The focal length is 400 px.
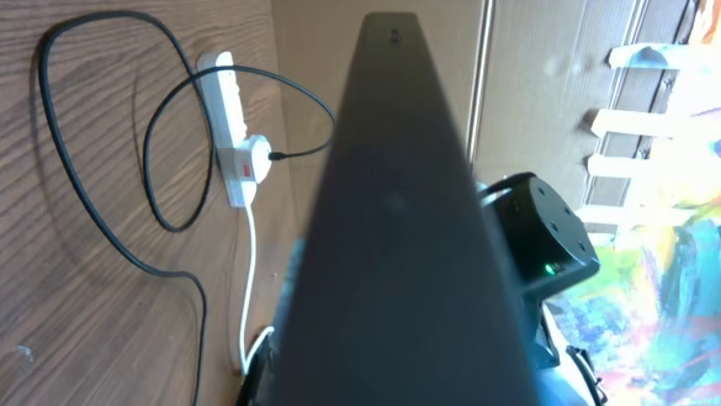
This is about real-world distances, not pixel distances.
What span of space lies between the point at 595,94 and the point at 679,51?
7.10 inches

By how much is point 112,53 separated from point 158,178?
0.372 feet

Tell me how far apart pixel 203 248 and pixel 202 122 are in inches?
5.87

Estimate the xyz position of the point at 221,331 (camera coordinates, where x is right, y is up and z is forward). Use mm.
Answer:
(-182, -167, 521)

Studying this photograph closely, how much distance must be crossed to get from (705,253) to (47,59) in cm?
147.2

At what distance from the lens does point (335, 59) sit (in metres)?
0.869

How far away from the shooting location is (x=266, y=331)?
73.0 cm

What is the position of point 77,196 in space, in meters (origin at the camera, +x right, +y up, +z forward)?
(-0.192, 0.004, 0.268)

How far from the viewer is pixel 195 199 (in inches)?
17.71

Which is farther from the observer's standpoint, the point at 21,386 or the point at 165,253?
the point at 165,253

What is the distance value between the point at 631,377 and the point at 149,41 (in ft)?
5.508

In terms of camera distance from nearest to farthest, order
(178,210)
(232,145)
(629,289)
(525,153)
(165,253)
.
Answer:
1. (165,253)
2. (178,210)
3. (232,145)
4. (525,153)
5. (629,289)

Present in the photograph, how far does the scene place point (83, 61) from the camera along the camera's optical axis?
0.275 metres

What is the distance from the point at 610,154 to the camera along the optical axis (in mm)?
967

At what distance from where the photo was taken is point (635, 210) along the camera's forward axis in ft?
3.429

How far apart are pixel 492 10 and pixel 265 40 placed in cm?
46.4

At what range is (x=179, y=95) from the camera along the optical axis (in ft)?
1.362

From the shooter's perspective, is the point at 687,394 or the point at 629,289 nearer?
the point at 629,289

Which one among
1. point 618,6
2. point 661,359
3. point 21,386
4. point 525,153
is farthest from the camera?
point 661,359

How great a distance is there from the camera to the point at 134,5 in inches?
13.27

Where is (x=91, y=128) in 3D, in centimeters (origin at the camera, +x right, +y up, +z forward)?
(-19.2, 5.3, 28.4)

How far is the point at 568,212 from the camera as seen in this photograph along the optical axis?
0.251 m

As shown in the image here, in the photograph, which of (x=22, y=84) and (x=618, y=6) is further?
(x=618, y=6)
